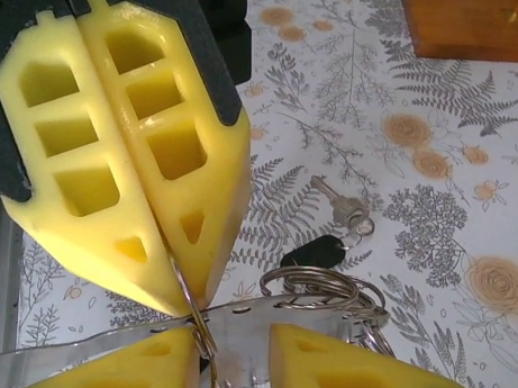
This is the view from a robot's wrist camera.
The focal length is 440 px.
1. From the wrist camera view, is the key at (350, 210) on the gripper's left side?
No.
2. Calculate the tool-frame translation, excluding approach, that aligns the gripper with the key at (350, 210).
Move the gripper 90 mm right and 87 mm down.
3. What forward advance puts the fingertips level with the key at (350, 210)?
About 215 mm, forward only.
